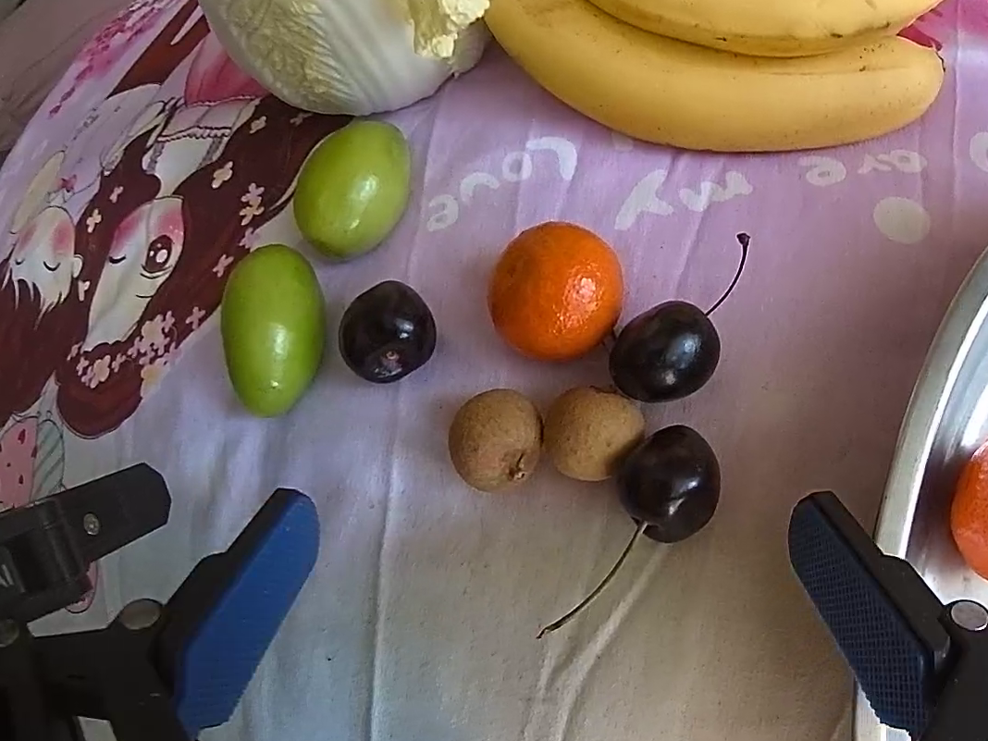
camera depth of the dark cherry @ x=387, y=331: 151 millimeters
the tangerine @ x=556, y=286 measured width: 34 millimeters
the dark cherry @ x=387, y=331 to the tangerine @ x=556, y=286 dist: 49 millimeters
